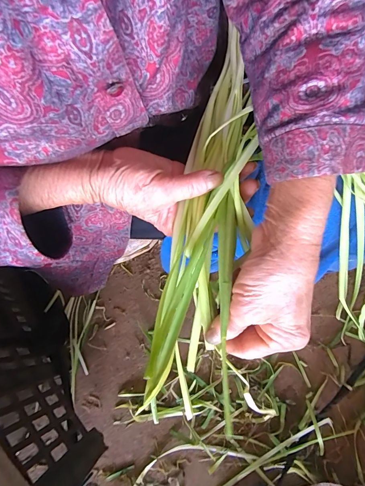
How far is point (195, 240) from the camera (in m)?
0.229
